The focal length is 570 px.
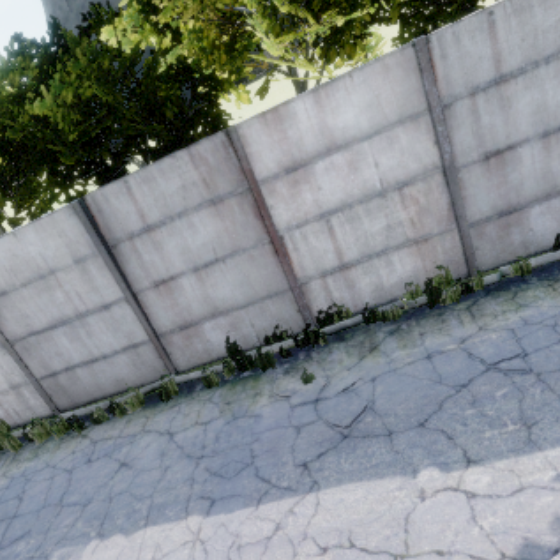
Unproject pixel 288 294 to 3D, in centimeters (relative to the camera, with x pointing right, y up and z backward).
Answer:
(13, -33, -1039)

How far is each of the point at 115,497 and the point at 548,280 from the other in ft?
24.4

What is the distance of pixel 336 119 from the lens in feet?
30.5

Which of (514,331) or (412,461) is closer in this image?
(412,461)

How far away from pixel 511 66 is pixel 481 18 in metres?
0.77

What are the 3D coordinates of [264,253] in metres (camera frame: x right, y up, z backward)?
(-0.31, 0.38, -10.15)

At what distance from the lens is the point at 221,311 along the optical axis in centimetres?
1057

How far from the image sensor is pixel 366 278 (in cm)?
1020

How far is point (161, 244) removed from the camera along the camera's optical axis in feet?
33.4

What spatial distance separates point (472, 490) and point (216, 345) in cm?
598

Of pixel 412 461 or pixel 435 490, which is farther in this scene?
pixel 412 461

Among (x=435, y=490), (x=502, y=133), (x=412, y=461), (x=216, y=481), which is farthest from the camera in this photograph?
(x=502, y=133)

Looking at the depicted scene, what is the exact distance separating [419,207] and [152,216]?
444 cm

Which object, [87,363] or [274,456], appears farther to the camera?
[87,363]

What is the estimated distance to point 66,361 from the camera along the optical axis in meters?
11.1

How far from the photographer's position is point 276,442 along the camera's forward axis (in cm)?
793

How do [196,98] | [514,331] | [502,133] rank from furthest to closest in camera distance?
1. [196,98]
2. [502,133]
3. [514,331]

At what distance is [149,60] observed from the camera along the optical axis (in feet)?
40.7

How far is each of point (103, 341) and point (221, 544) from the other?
18.3 feet

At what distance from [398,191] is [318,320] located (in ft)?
8.21

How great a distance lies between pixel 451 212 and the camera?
9.75 meters

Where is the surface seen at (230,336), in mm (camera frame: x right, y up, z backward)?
(-968, -1129, -10744)

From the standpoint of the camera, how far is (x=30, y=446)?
1080 centimetres
